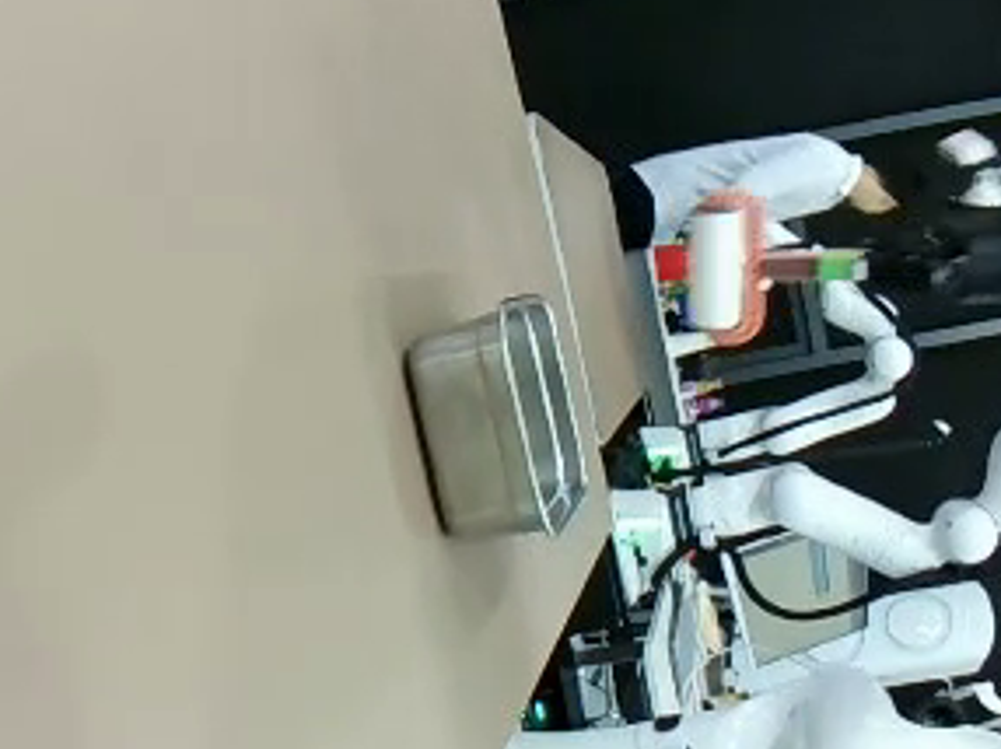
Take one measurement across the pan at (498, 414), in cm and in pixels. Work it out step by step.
Physical size ≈ 11.0 cm
Edge pixels: (470, 320), (528, 533)
Size in the image = √((528 − 470)² + (533 − 320)²) = 221 px
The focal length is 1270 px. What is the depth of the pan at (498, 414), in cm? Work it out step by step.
Distance = focal length × physical size / size in the image = 1270 × 11.0 / 221 = 63.2 cm
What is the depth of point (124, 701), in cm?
33.0
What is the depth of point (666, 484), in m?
2.388
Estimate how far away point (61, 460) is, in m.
0.323
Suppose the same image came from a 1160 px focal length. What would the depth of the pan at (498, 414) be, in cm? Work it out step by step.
Distance = focal length × physical size / size in the image = 1160 × 11.0 / 221 = 57.7 cm
